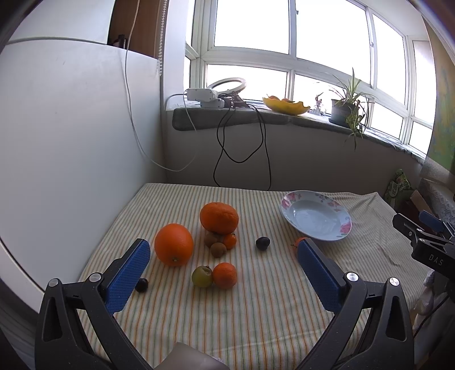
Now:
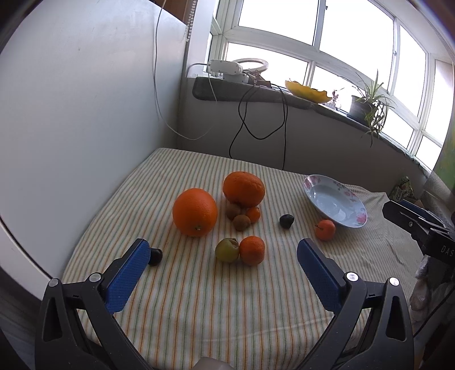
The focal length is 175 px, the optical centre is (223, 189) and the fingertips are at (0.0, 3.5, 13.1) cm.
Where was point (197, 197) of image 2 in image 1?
[172, 233]
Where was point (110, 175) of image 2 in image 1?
[102, 215]
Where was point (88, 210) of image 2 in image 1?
[86, 247]
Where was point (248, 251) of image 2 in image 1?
[220, 277]
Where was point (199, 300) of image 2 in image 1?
[179, 320]
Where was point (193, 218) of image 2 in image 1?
[170, 252]
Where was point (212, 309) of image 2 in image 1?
[190, 327]
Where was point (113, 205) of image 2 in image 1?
[108, 242]
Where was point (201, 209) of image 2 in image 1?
[175, 243]
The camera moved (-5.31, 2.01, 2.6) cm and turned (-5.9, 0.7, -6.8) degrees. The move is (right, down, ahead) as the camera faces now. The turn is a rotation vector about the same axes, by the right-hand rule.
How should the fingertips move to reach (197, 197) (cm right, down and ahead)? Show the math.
Match in image 1: (172, 233)
Lens distortion: too large to triangulate
Depth by eye ≈ 23.2 cm
Right of the camera = (x - centre x) * depth / focal length = (197 - 223) * 23.2 / 175 = -3.4 cm
Down from the camera = (y - centre y) * depth / focal length = (197 - 189) * 23.2 / 175 = 1.1 cm
Offset = (right, down, depth) - fingertips = (-3.4, 1.1, 23.2) - (0.0, 3.5, 13.1) = (-3.4, -2.4, 10.1) cm
Between the fingers? no
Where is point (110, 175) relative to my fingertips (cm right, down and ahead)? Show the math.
Match in image 1: (102, 215)
Lens distortion: too large to triangulate
Depth by eye ≈ 27.9 cm
Right of the camera ≈ -21.5 cm
Down from the camera ≈ -2.7 cm
Offset = (right, down, depth) - fingertips = (-21.5, -2.7, 27.9) - (0.0, 3.5, 13.1) = (-21.5, -6.2, 14.8) cm
Between the fingers? no
